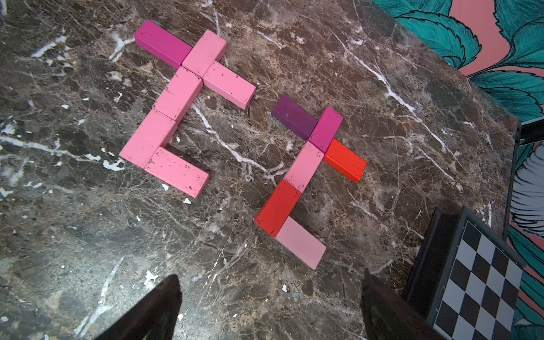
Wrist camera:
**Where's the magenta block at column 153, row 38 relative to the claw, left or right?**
Left

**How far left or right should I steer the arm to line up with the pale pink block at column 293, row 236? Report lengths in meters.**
Right 0.027 m

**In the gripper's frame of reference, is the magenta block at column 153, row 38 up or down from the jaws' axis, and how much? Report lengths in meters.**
Up 0.122 m

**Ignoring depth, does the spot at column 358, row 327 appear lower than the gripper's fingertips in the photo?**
Yes

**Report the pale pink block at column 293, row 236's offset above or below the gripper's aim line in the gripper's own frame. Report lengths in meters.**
Down 0.076 m

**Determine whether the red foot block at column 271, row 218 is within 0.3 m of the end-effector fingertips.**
Yes

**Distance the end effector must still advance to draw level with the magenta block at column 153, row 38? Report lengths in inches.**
8.3 in

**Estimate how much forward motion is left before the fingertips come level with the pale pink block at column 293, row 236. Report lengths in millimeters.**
111 mm

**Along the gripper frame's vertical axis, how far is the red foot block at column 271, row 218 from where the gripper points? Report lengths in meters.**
Down 0.057 m

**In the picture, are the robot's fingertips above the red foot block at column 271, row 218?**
No

